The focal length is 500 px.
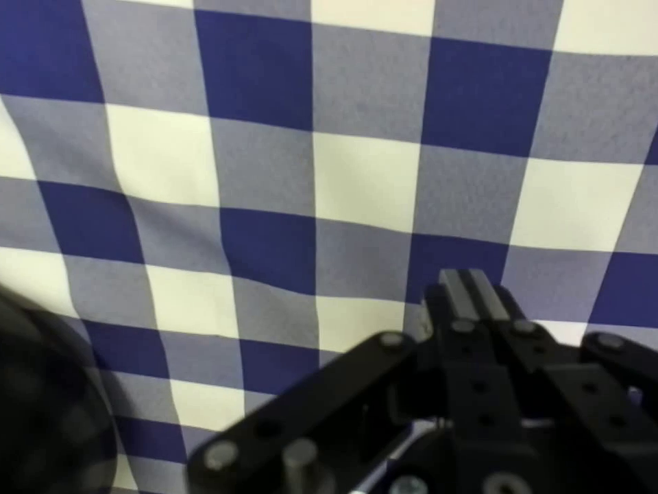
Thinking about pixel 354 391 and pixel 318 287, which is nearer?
pixel 354 391

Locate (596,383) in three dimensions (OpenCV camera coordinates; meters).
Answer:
(0.053, 0.027, 0.097)

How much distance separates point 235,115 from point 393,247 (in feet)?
0.29

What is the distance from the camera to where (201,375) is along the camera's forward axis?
300mm

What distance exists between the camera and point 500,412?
8.9 cm

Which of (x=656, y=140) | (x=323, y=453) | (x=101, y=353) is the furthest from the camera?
(x=101, y=353)

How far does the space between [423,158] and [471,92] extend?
0.03m

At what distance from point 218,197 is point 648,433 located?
192 millimetres

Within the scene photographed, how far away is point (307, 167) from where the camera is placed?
21.8 cm

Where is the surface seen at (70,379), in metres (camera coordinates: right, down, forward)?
(-0.142, 0.073, 0.290)

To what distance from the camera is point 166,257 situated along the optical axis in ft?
0.84

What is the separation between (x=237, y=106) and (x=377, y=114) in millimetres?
57

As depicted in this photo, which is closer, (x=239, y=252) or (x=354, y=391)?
(x=354, y=391)

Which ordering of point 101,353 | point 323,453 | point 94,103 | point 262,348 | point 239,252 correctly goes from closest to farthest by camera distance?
point 323,453 → point 94,103 → point 239,252 → point 262,348 → point 101,353

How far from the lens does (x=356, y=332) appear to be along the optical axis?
0.26 m

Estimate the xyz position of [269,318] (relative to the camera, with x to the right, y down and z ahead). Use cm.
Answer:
(-3.1, 3.7, 26.8)

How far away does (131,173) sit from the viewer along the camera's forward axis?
235 millimetres

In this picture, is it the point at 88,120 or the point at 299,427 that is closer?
the point at 299,427

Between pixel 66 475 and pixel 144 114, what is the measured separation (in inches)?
7.79

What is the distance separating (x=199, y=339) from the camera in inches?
11.19

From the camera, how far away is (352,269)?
0.24 m

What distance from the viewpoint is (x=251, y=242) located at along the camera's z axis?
244 mm

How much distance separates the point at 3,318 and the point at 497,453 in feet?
0.90
